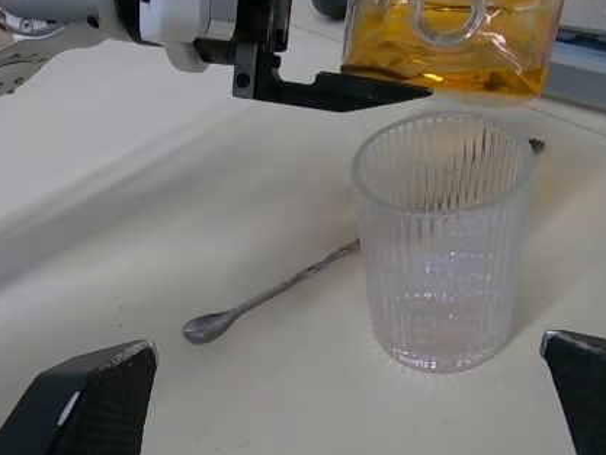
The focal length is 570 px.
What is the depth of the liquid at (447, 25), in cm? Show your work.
Real size ~ 8.2 cm
Endpoints: (351, 14), (554, 38)
Size in pixels = sqrt((554 - 351)**2 + (38 - 14)**2) = 204 px
Distance = focal length * real size / size in pixels = 570 * 8.2 / 204 = 22.9 cm
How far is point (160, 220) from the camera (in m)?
0.377
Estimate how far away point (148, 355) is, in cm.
9.9
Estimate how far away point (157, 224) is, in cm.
37.4
